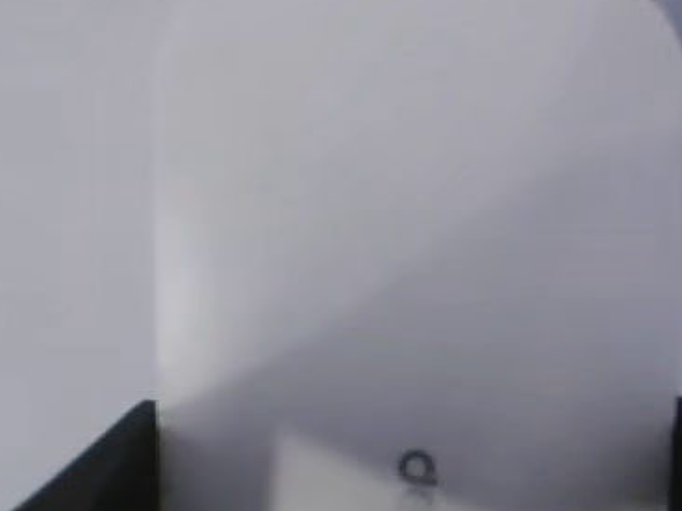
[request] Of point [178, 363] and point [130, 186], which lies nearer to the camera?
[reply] point [178, 363]
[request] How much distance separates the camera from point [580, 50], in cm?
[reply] about 9.4 centimeters
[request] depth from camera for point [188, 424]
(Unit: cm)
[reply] about 10.6 centimeters
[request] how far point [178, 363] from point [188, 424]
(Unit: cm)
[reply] about 0.8 centimeters
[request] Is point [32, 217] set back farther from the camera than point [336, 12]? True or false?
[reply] true
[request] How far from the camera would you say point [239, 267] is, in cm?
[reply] about 10.2 centimeters
